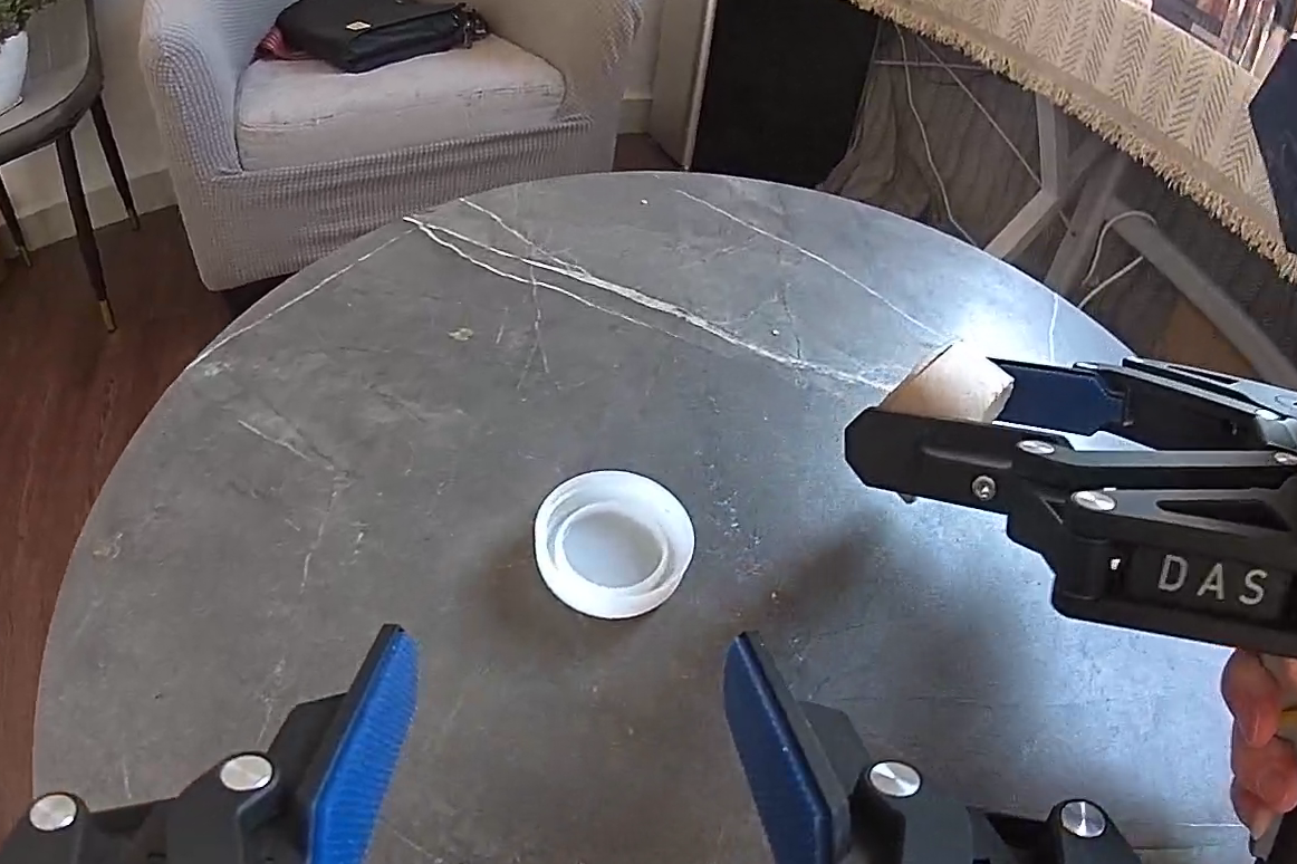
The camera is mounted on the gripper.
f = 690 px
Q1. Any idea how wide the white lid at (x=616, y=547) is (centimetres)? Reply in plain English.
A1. The width of the white lid at (x=616, y=547) is 4.1 cm.

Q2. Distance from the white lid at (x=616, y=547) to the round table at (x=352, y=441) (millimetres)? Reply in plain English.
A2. The distance separating the round table at (x=352, y=441) and the white lid at (x=616, y=547) is roughly 86 mm.

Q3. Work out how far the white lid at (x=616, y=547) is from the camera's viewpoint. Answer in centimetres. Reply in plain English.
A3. From the lens, the white lid at (x=616, y=547) is about 17.6 cm away.

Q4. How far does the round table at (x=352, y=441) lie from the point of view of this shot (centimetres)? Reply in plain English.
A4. From where the picture was taken, the round table at (x=352, y=441) is about 20.1 cm away.

